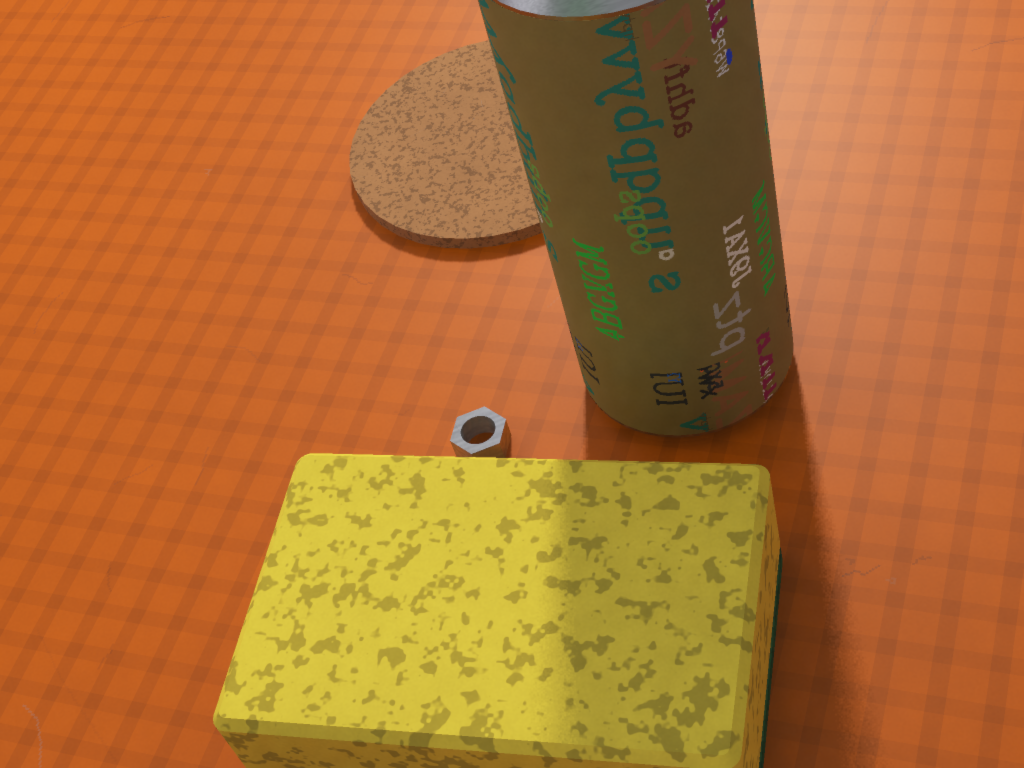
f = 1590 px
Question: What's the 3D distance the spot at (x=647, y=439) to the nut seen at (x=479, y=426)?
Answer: I get 43 millimeters.

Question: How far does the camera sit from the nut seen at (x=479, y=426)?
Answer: About 398 millimeters from the camera.

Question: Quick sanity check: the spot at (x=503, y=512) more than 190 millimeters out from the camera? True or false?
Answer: true

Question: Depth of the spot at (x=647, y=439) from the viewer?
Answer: It's about 387 millimeters away.

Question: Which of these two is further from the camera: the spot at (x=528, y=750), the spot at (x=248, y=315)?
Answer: The spot at (x=248, y=315), it's more distant.

